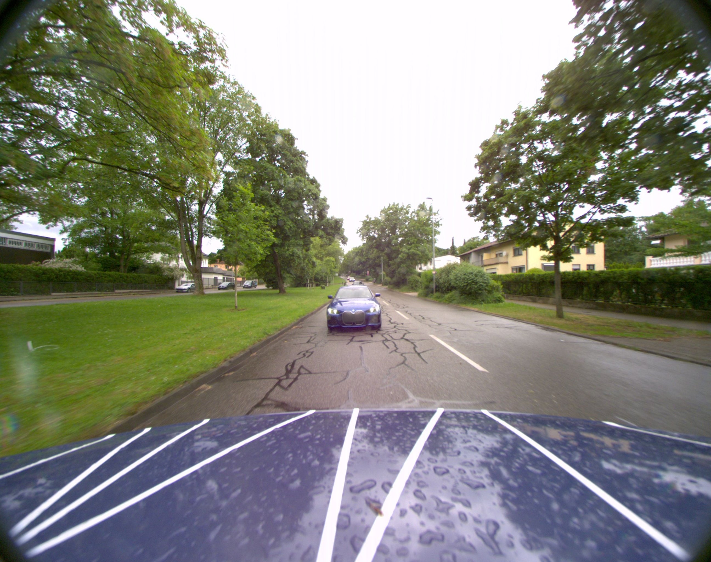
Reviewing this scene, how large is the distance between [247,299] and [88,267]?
21846 mm

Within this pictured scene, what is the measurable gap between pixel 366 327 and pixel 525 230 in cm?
668

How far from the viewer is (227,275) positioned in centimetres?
6655

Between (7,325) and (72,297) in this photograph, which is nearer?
(7,325)

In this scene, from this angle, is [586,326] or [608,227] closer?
[586,326]

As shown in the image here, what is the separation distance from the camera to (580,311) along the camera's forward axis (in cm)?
1212

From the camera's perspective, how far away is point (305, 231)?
2289 cm

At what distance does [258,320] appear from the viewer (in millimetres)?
10090

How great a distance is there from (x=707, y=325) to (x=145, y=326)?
18255mm

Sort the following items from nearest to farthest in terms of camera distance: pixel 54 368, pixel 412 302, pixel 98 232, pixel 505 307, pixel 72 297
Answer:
pixel 54 368, pixel 505 307, pixel 412 302, pixel 72 297, pixel 98 232

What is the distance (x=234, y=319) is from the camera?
33.4ft

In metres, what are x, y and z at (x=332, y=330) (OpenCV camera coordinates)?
(-0.78, 1.47, 7.83)

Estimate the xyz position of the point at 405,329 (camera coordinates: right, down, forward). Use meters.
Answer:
(1.65, 1.56, 8.52)

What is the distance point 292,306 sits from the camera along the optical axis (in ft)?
50.8

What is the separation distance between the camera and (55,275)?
74.3 ft

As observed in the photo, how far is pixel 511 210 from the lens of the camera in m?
8.66

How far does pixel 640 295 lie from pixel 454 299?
8.22 m

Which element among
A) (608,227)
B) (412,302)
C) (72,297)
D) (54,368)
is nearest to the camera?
(54,368)

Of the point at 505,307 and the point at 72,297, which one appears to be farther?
the point at 72,297

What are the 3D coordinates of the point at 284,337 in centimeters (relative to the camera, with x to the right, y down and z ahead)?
(-238, 177, 818)

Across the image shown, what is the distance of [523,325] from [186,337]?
11329mm

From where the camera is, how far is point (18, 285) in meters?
20.1

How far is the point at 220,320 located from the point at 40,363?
525 cm
